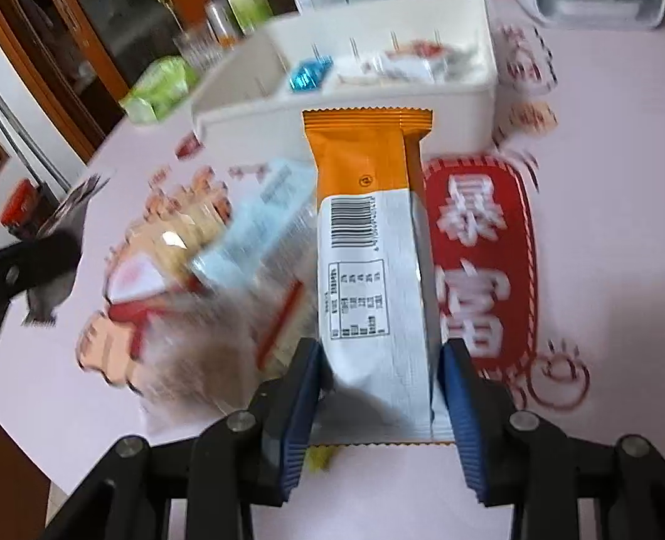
Distance from camera: which is greater, the spot at (662, 165) or the orange-and-white packet seen at (374, 256)? Answer in a sentence.
Answer:
Of the spot at (662, 165) and the orange-and-white packet seen at (374, 256), the one farther from the camera is the spot at (662, 165).
Estimate, in the real 3D scene, the distance from the spot at (405, 213) to the orange-and-white packet seen at (374, 256). A rough figure will do. Answer in a sentence.
Answer:
distance from the spot at (405, 213) to the orange-and-white packet seen at (374, 256) is roughly 2 centimetres
How far off is the spot at (421, 531) from whoever took this picture? A rough figure will do. Answer in a sentence.
Answer:
From where the picture was taken, the spot at (421, 531) is about 18 centimetres away.
Guess how far the spot at (405, 213) is from the lens. A rough figure will do. Answer in a sentence.
Answer:
In this image, the depth of the spot at (405, 213) is roughly 13 centimetres.
